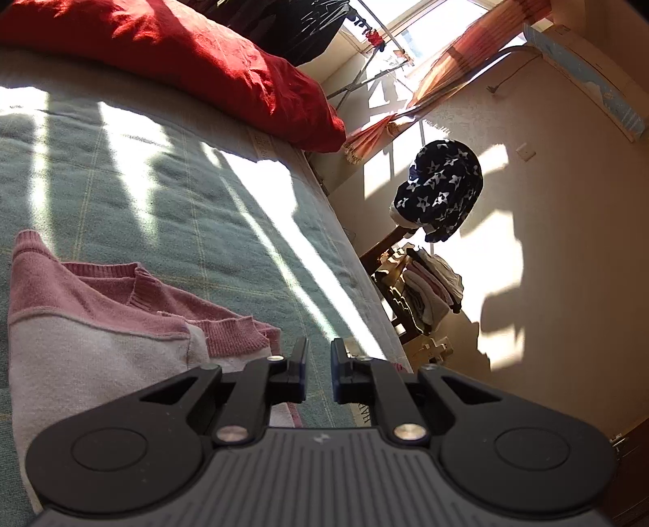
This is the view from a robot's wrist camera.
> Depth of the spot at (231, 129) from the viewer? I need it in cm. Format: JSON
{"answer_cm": 63.3}
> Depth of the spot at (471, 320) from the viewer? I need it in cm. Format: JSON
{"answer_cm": 138.2}
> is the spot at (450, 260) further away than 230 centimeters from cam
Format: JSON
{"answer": false}
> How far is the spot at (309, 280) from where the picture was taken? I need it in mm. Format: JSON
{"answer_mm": 522}
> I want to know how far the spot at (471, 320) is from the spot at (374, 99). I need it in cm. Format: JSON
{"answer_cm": 173.1}
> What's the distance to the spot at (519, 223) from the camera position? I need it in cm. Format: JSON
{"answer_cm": 125.7}
